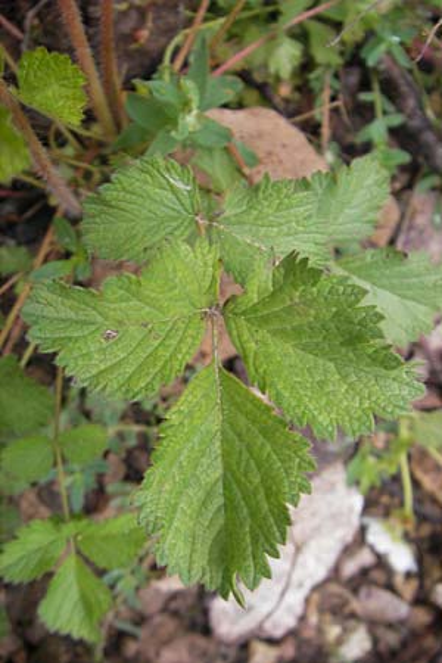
Input: Compute the depth of the plant stem at [58, 445] in camera coordinates.
(a) 30.9 centimeters (b) 67.8 centimeters (c) 326.1 centimeters (d) 148.7 centimeters
Output: a
Input: Compute the depth of the pale tan rock at [295, 562] in camera coordinates.
(a) 61.5 centimeters (b) 38.7 centimeters
Output: b
Input: In the real world, how wide is the plant stem at [58, 445]? Report lengths in cm.
Output: 0.2 centimeters
